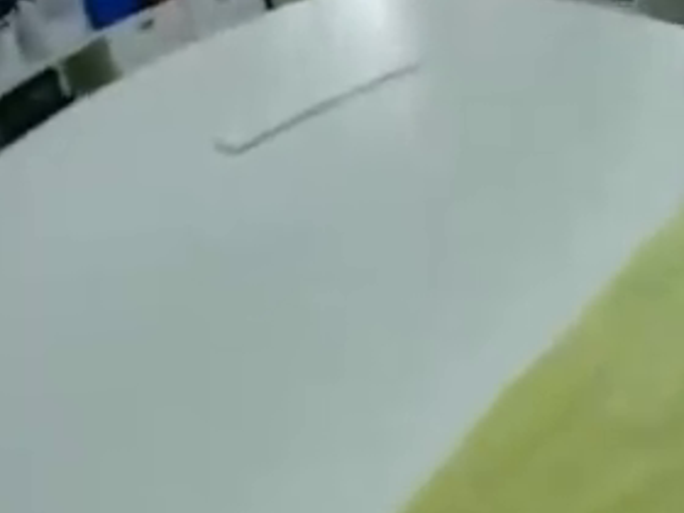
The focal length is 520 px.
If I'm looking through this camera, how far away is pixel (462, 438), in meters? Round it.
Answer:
Around 0.21 m.
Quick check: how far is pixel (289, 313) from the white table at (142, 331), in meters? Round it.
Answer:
Estimated: 0.10 m.
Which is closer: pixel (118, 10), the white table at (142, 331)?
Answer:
The white table at (142, 331), I think.
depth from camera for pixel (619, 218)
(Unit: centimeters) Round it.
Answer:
Depth: 31 cm.
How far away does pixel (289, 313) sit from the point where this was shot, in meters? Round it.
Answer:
It's roughly 0.30 m from the lens.
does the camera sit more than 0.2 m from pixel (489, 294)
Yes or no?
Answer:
Yes.
